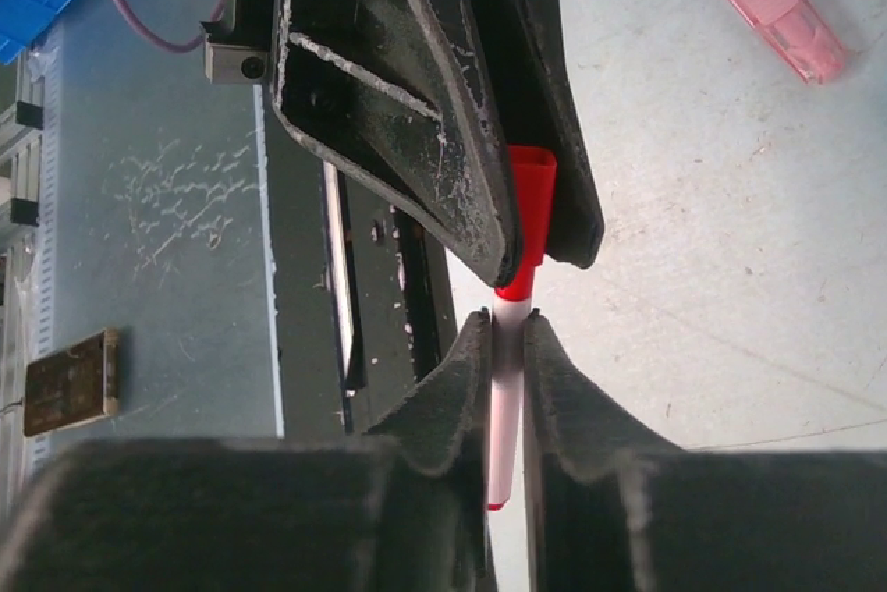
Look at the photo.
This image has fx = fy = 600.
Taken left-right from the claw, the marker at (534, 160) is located 5mm to the right.
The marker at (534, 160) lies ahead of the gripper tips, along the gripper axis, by 15mm.
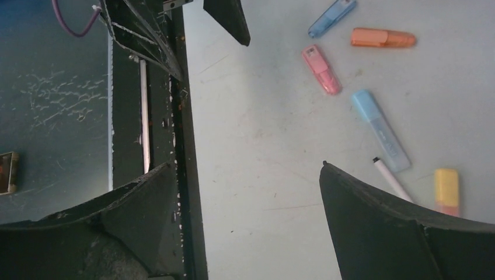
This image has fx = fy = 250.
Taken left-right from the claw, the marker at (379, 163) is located 171mm to the right.
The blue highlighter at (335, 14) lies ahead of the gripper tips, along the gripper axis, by 308mm.
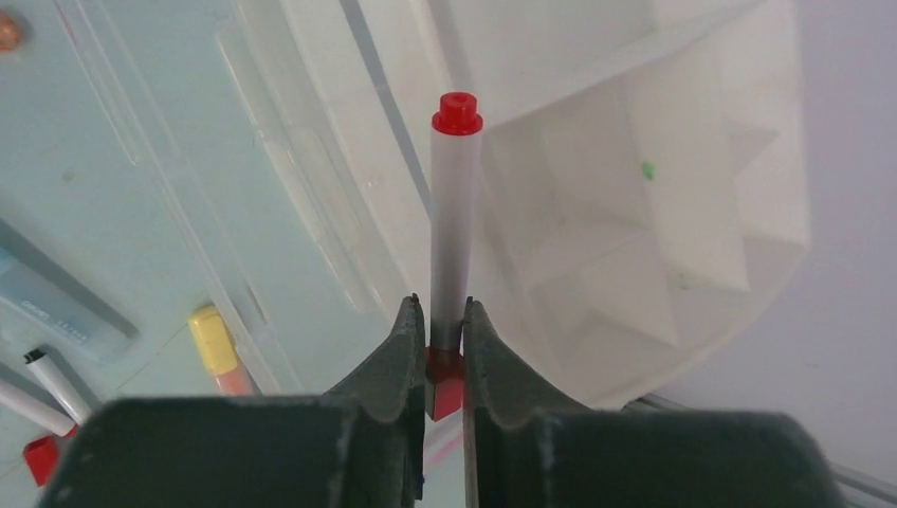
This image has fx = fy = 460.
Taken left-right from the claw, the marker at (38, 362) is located 236mm to the left.
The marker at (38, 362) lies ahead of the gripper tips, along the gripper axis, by 34mm.
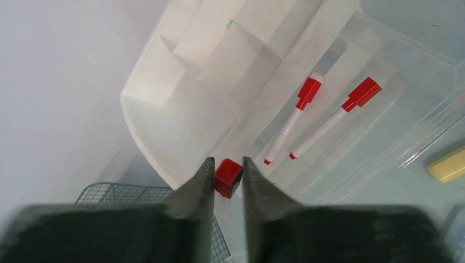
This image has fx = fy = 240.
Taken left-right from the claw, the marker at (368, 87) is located 119mm to the right.
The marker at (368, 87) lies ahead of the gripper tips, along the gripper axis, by 78mm.
